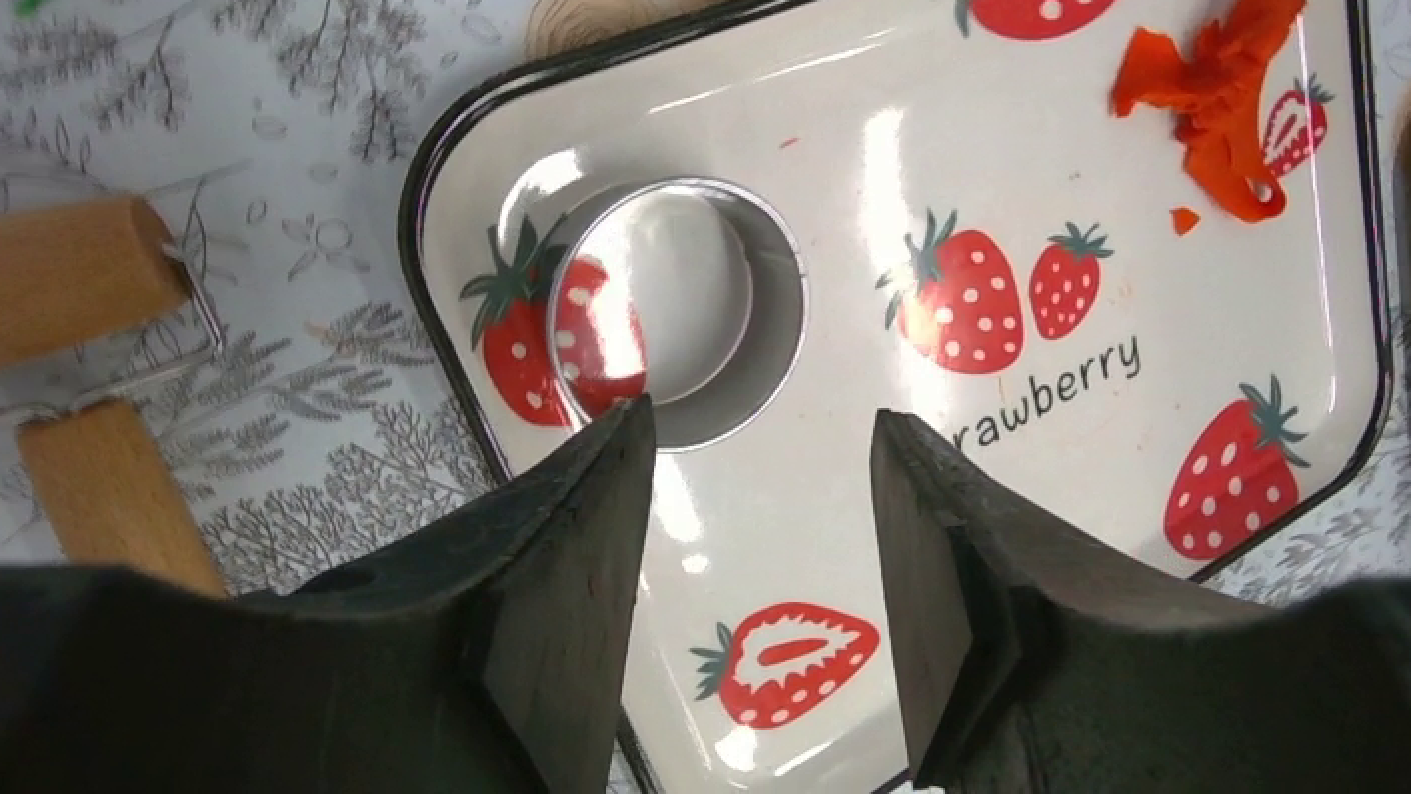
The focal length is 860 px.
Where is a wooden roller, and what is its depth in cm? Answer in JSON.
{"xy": [42, 279], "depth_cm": 17.2}
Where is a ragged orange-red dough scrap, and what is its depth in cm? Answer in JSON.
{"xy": [1208, 85], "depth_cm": 30.2}
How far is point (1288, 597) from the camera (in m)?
0.41
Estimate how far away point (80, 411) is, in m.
0.19
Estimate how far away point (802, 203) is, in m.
0.26
